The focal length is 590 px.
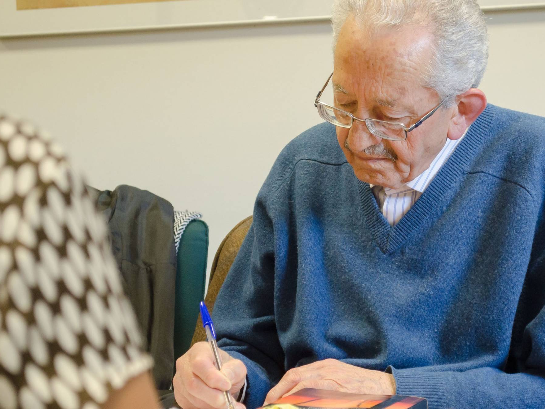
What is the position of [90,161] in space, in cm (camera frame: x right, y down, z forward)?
(-63, -15, 206)

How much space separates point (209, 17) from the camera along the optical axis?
1815 mm

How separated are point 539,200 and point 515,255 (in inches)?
4.1

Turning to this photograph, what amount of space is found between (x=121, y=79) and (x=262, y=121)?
51cm

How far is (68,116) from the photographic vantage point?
2.06 meters

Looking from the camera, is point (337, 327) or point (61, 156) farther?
point (337, 327)

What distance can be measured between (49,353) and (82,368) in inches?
1.0

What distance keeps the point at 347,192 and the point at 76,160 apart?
121 centimetres

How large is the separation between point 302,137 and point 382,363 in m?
0.52

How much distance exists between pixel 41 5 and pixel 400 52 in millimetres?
1443

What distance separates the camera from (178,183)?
1.99 metres

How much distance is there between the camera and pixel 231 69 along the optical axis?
187 centimetres

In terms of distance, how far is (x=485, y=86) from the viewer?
5.51 ft

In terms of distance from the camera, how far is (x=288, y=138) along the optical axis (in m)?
1.86

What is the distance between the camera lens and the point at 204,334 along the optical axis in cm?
150

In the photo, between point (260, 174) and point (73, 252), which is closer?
point (73, 252)

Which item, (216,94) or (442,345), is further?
(216,94)

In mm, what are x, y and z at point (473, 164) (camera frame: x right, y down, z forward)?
(371, -73, 1093)

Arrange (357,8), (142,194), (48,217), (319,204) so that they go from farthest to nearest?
(142,194)
(319,204)
(357,8)
(48,217)

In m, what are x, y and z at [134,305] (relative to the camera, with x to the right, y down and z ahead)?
(-0.36, 0.27, 1.56)

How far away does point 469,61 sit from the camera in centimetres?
102

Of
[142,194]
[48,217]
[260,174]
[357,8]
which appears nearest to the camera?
[48,217]

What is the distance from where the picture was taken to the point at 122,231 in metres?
1.57
